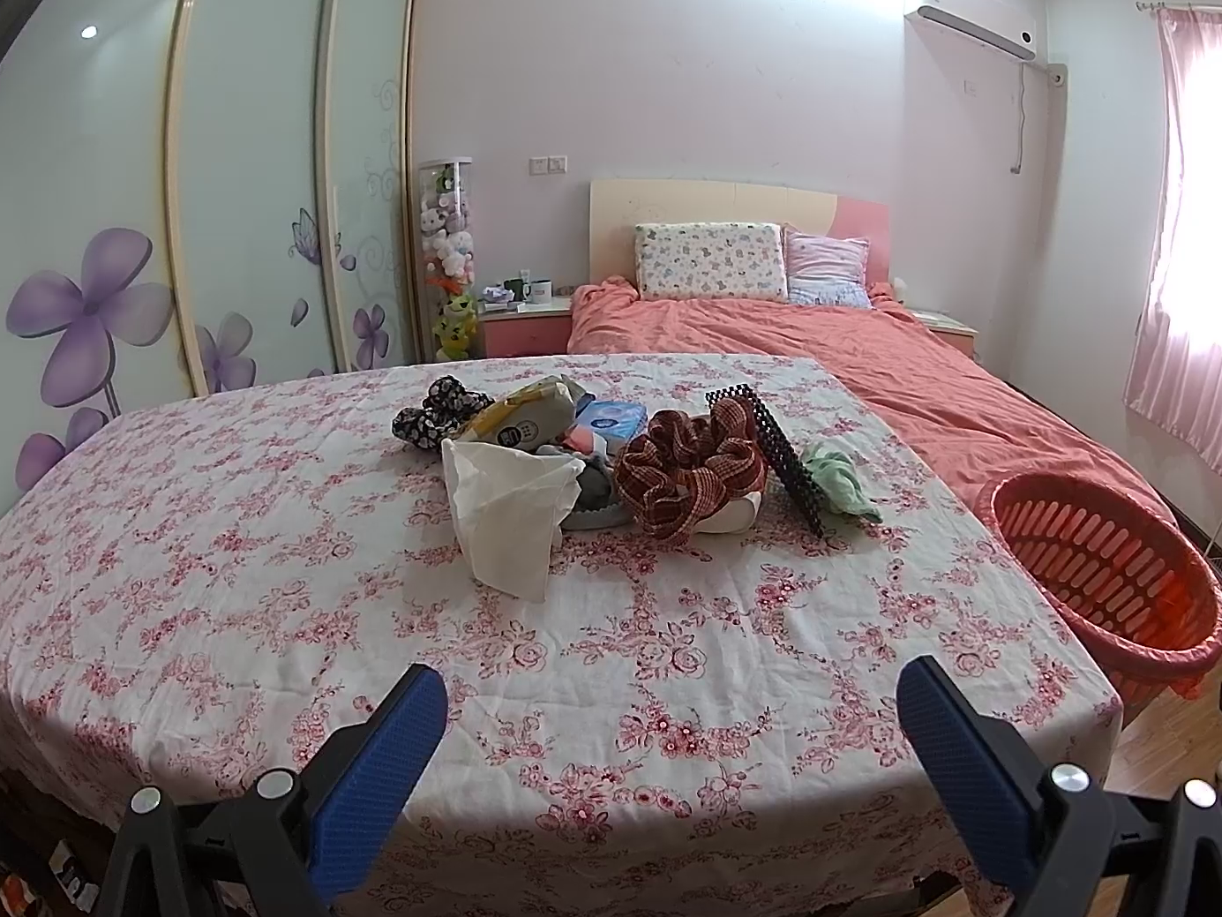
Question: The green cloth @ column 831, row 468 or the white tissue @ column 512, row 499: which one is nearer the camera?
Answer: The white tissue

Question: Give the depth of the black patterned scrunchie @ column 448, row 404 relative to the camera. A rough figure will do.
Answer: 42 centimeters

Question: what depth is the plaid scrunchie @ column 684, row 468 at
A rough figure will do.
Answer: 32 centimeters

Question: Can you estimate how wide the plaid scrunchie @ column 684, row 468 actually is? A rough figure will do.
Answer: 9 centimeters

